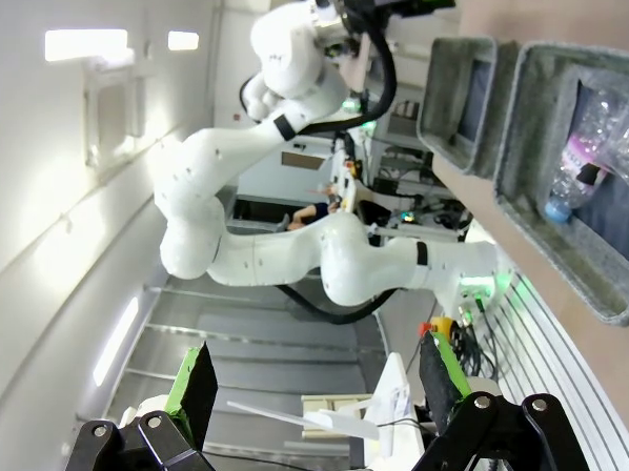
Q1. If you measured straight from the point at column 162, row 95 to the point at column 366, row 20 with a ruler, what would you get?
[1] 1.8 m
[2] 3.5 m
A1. [2]

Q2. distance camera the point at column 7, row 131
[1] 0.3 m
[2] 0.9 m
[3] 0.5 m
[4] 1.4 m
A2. [4]

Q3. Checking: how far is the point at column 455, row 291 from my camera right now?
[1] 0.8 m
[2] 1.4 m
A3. [1]

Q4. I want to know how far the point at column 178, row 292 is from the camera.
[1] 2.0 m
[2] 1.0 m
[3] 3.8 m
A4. [3]

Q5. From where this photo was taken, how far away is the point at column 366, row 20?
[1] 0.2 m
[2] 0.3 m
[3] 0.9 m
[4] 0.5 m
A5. [4]

